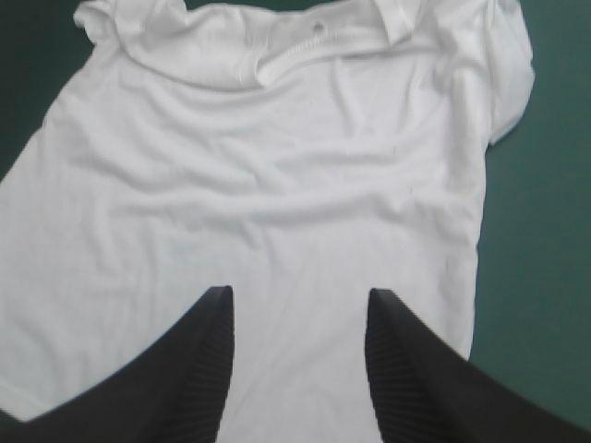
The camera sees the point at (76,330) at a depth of 44.1 centimetres.
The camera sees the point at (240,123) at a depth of 48.9 centimetres.
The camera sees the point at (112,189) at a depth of 49.1 centimetres.
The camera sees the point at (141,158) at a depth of 49.7 centimetres.
